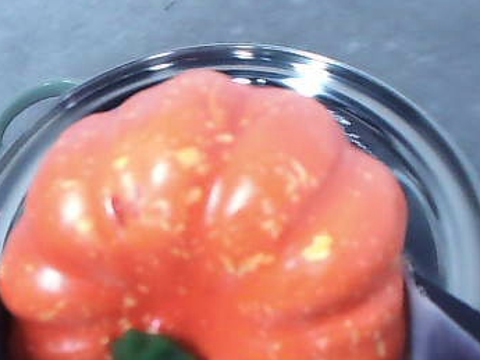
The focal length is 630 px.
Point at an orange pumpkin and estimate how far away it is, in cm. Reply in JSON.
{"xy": [208, 213], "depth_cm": 9.7}
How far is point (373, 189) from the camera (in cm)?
10.7
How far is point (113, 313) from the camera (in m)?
0.102
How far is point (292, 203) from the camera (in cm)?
9.8
